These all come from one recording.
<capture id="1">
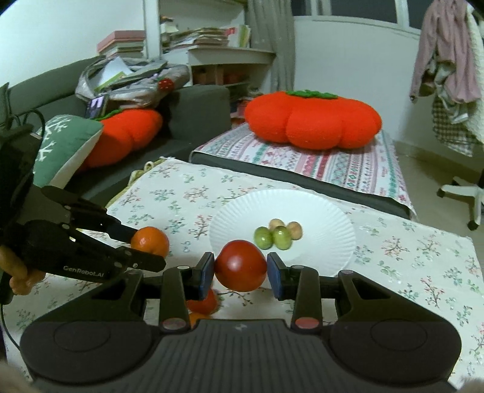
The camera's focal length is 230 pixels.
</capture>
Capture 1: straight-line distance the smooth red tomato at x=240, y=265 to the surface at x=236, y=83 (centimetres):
190.4
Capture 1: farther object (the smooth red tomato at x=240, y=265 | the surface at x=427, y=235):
surface at x=427, y=235
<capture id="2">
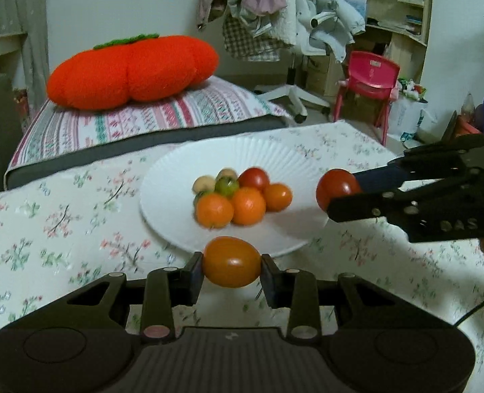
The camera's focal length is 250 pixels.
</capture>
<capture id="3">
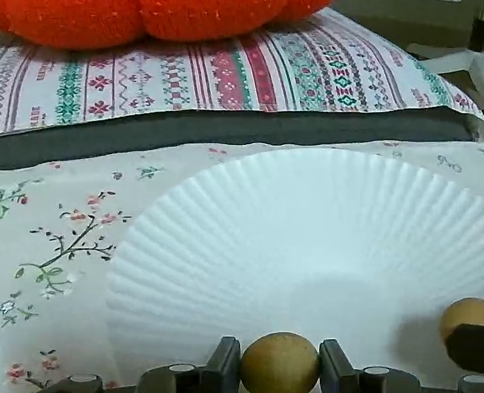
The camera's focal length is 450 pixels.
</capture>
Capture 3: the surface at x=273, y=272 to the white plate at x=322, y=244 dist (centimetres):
3.4
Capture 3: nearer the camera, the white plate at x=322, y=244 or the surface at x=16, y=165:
white plate at x=322, y=244
